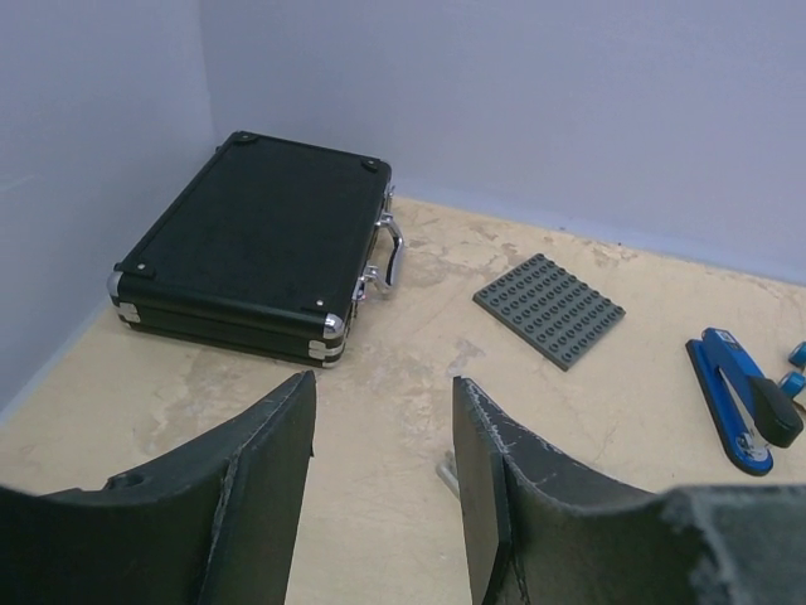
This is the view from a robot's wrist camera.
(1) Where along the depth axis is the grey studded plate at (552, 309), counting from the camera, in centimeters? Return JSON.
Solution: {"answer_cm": 54.4}
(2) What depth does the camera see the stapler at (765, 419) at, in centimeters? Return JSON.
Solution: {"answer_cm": 42.1}
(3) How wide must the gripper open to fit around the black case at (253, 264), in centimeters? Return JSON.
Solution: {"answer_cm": 24.3}
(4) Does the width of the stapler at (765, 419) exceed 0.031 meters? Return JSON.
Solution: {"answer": true}
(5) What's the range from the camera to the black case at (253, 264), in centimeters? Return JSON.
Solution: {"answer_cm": 44.7}
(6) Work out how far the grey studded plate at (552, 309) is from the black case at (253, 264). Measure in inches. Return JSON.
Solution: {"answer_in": 12.5}
